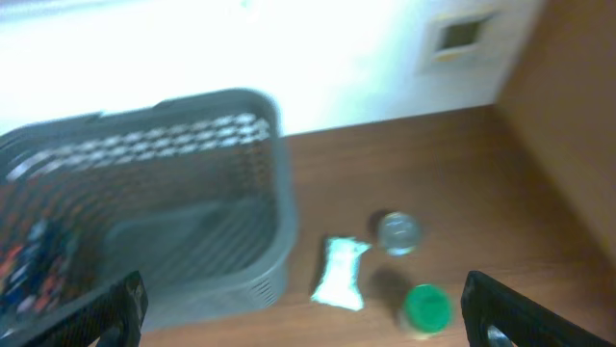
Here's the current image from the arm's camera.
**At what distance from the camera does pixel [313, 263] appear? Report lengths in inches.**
23.4 inches.

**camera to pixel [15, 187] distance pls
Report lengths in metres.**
Roughly 0.469 metres from the viewpoint.

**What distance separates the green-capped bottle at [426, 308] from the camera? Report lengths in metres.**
Maybe 0.455 metres.

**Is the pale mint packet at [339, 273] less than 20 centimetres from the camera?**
no

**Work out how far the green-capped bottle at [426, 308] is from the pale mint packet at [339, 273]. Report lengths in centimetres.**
approx 15.1 centimetres

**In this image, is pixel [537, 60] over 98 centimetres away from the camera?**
no

